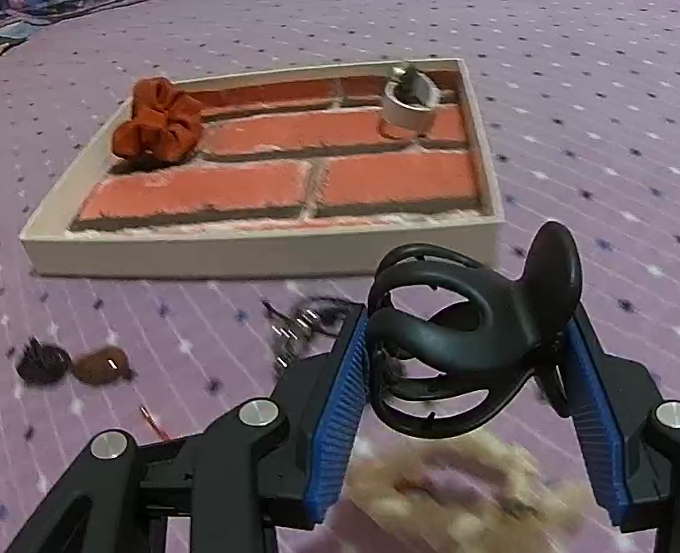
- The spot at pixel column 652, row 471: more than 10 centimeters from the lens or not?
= no
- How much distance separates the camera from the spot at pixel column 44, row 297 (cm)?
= 32.8
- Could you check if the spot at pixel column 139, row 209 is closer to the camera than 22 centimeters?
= no
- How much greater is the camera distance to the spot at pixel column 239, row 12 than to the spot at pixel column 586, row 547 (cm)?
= 62.8
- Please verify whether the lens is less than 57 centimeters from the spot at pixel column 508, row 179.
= yes
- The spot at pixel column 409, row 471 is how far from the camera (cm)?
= 19.6
